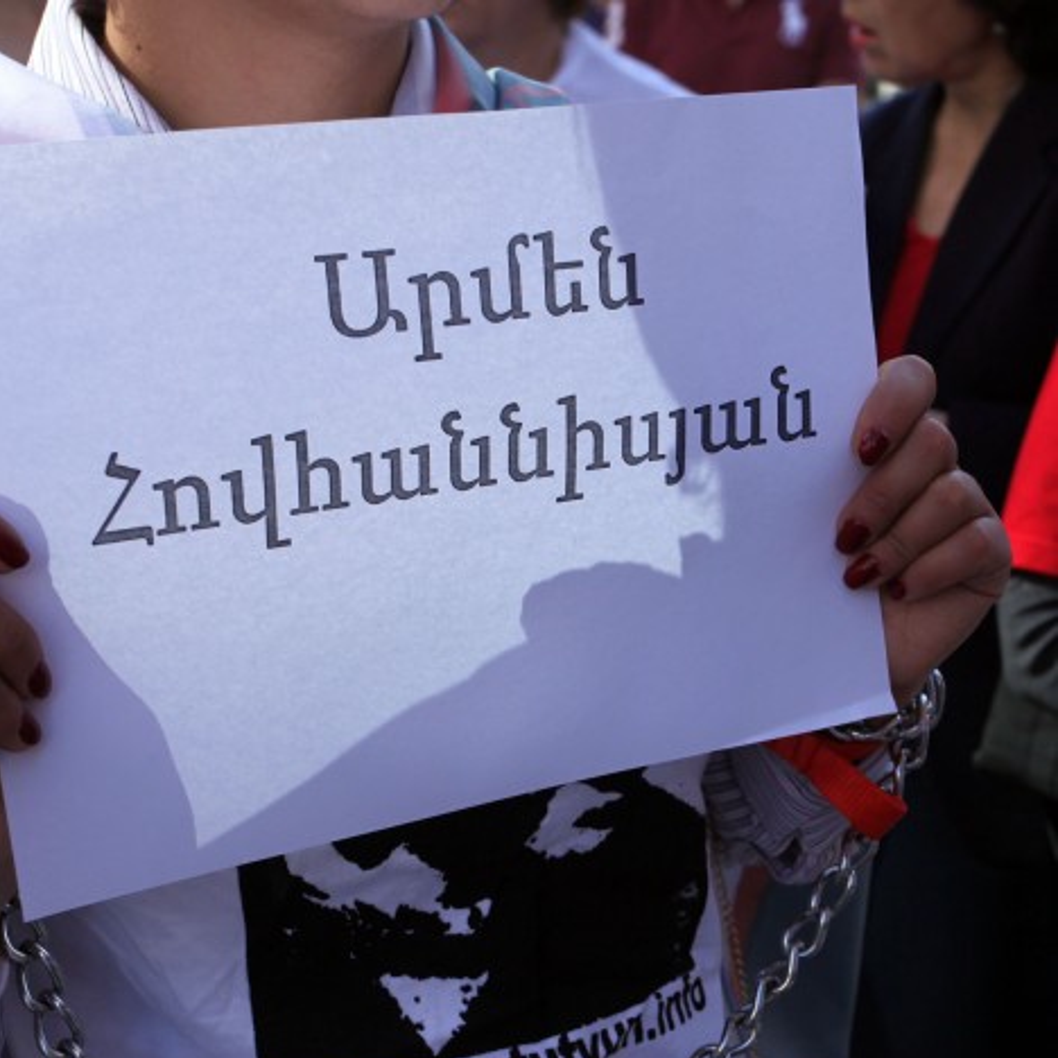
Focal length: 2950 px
Prompt: 0.6 m wide hole, the white paper sign at (405, 457) pass or not
Reply YES or NO.
Response: YES.

